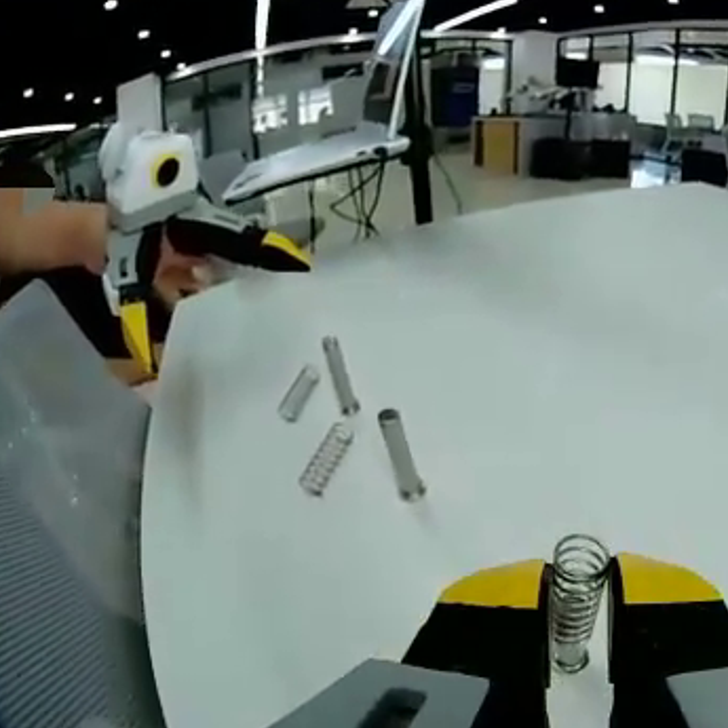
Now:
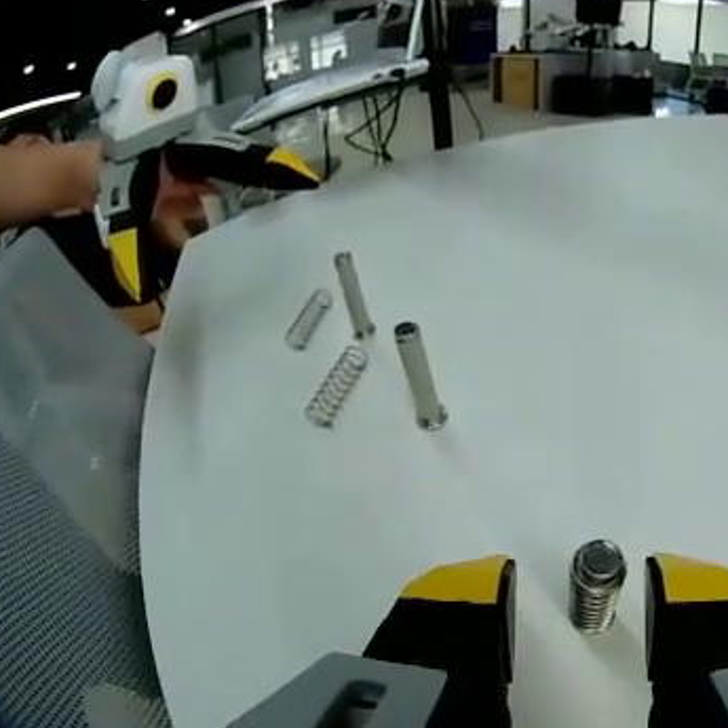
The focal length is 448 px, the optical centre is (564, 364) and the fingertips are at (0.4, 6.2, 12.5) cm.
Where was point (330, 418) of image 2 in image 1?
[320, 487]
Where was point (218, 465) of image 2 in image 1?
[218, 524]
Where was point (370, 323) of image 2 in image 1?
[355, 401]
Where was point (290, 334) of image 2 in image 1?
[281, 406]
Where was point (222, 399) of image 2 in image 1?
[220, 463]
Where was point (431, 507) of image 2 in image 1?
[411, 569]
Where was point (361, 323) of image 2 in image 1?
[347, 401]
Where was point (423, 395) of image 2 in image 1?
[403, 470]
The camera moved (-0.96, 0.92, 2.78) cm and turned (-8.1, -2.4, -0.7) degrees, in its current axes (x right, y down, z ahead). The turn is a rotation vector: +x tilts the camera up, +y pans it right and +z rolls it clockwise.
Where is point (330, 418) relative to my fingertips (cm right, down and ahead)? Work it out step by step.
Same point in image 1: (320, 487)
Lens distortion: too large to triangulate
Estimated depth ~ 22.0 cm
Right of the camera ~ -12.8 cm
Down from the camera ~ 3.0 cm
From the fingertips = (right, down, depth) - fingertips = (-12.8, 3.0, 22.0) - (0.4, 6.2, 12.5) = (-13.2, -3.2, 9.5) cm
Between the fingers? no
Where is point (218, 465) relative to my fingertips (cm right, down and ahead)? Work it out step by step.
Same point in image 1: (218, 524)
Lens distortion: too large to triangulate
Estimated depth ~ 19.1 cm
Right of the camera ~ -19.4 cm
Down from the camera ~ 5.7 cm
From the fingertips = (right, down, depth) - fingertips = (-19.4, 5.7, 19.1) - (0.4, 6.2, 12.5) = (-19.8, -0.5, 6.6) cm
Between the fingers? no
